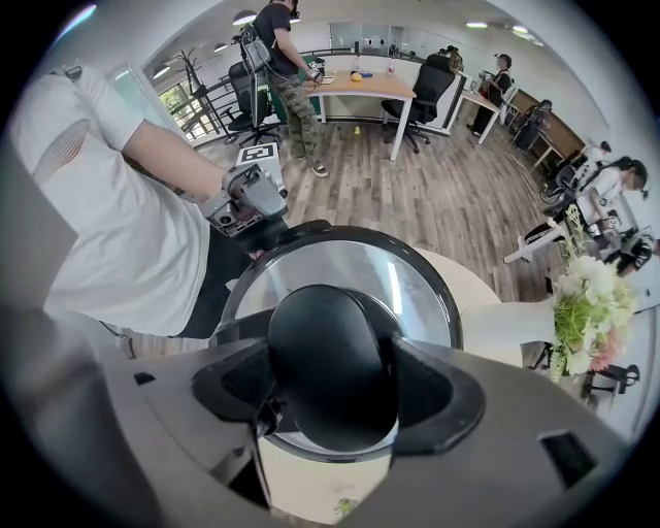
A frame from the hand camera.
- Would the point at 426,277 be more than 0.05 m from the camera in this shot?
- Yes
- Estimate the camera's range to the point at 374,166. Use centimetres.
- 150.1 cm
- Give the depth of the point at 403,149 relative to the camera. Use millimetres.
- 1608 mm
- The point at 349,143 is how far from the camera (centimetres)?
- 165.6 cm
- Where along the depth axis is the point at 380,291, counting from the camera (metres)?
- 0.119 m
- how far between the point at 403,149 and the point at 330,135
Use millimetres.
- 976 mm
